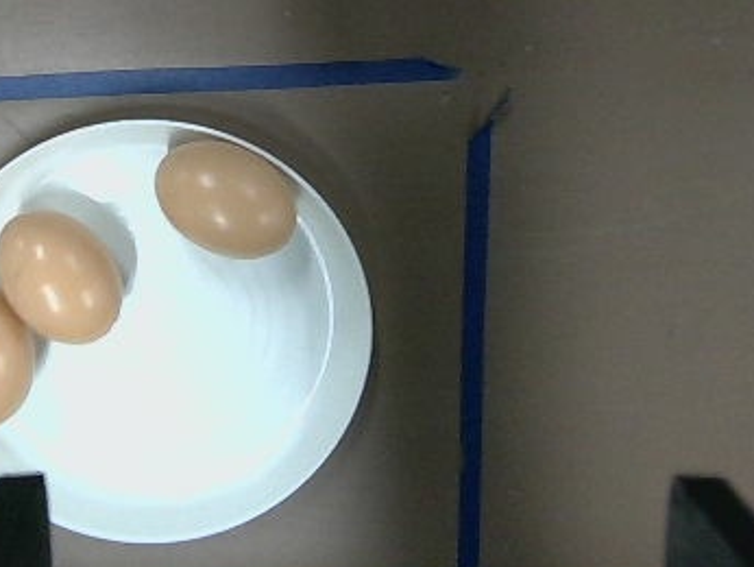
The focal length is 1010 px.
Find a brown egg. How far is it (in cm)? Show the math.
Location: (225, 195)
Edge pixels: (160, 170), (292, 227)
Apparent size = sqrt((292 - 160)^2 + (227 - 170)^2) = 144 px
True size ≈ 5.6 cm
Distance from the camera = focal length * true size / apparent size = 1010 * 5.6 / 144 = 39.3 cm
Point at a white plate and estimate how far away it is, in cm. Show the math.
Location: (171, 428)
Edge pixels: (110, 122), (193, 537)
Apparent size = sqrt((193 - 110)^2 + (537 - 122)^2) = 423 px
True size ≈ 18.6 cm
Distance from the camera = focal length * true size / apparent size = 1010 * 18.6 / 423 = 44.4 cm
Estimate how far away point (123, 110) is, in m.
0.407
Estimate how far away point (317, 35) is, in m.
0.400
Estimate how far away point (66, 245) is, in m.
0.389
